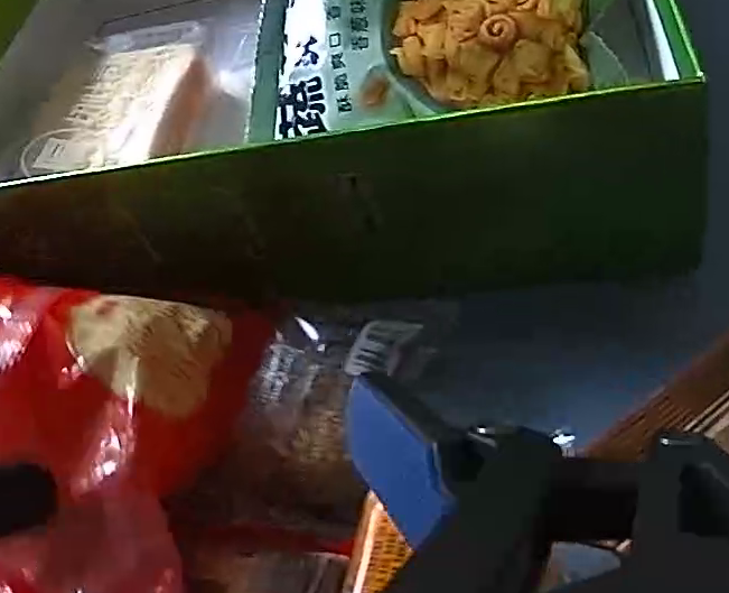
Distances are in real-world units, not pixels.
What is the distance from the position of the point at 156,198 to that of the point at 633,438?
5.60 inches

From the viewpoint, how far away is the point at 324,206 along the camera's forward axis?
22.2 centimetres

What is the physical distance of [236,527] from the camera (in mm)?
201

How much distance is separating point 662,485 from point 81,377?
15.3cm

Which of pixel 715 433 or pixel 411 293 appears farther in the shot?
pixel 411 293

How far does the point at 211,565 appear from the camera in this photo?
0.192 metres

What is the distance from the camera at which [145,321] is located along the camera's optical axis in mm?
204

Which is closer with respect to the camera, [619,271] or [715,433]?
[715,433]

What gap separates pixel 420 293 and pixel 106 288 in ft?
0.336

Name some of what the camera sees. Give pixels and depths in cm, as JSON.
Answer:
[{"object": "green box", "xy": [380, 213], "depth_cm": 22.2}, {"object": "green snack bag", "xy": [436, 34], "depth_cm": 25.3}, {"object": "big red bag", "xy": [111, 381], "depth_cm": 19.6}]

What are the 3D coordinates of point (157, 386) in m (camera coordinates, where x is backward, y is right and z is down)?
(-0.196, -0.049, 0.022)

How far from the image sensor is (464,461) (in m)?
0.097

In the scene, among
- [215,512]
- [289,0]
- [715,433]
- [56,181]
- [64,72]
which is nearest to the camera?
[715,433]

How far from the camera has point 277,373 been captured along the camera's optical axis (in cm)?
21.7

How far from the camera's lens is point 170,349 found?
0.665 ft

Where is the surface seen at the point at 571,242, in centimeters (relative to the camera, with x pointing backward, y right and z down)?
(-22.3, 5.7, -1.3)

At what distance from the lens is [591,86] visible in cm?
24.8

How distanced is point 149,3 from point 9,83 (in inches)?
3.86
